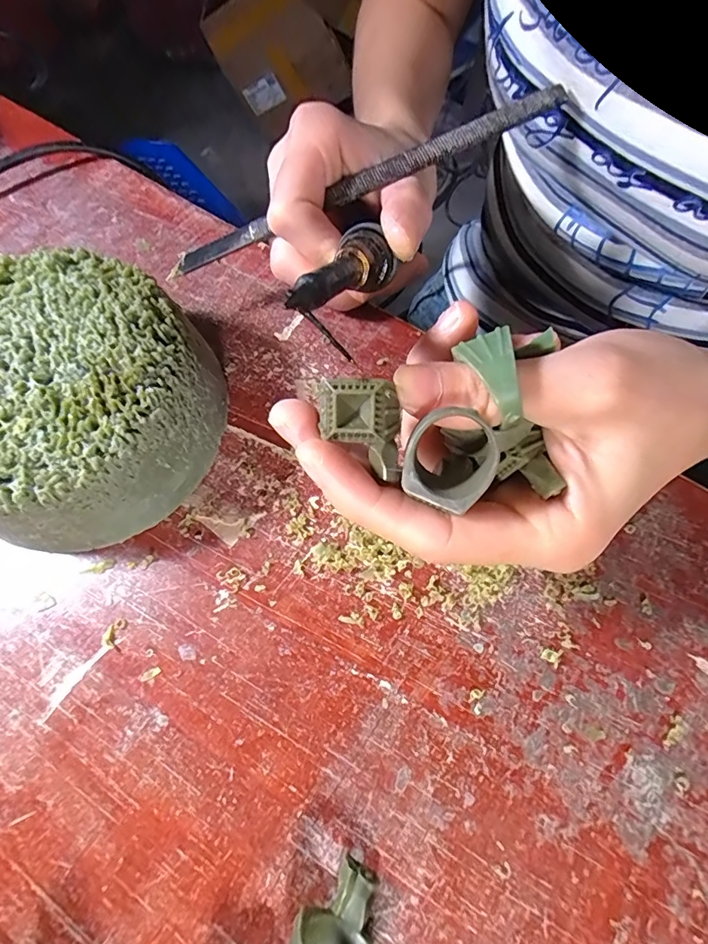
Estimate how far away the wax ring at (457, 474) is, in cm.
12.2
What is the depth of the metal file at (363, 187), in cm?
18.3
